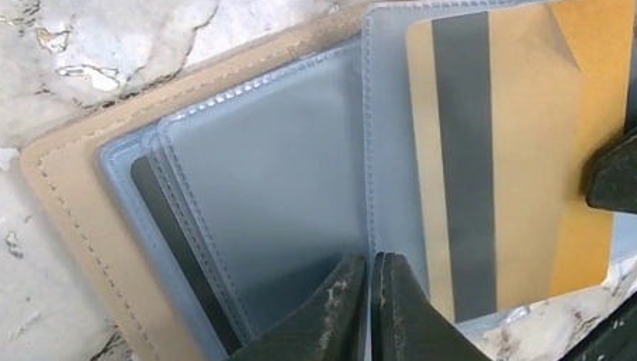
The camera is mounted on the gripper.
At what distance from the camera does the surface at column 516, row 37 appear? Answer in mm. 131 millimetres
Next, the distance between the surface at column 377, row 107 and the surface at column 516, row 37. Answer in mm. 35 millimetres
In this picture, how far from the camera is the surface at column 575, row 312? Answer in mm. 200 millimetres
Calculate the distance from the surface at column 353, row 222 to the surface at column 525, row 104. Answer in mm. 49 millimetres
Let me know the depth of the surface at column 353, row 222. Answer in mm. 147 millimetres
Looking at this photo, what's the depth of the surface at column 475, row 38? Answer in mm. 132 millimetres
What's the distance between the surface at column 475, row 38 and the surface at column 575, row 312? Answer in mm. 116 millimetres
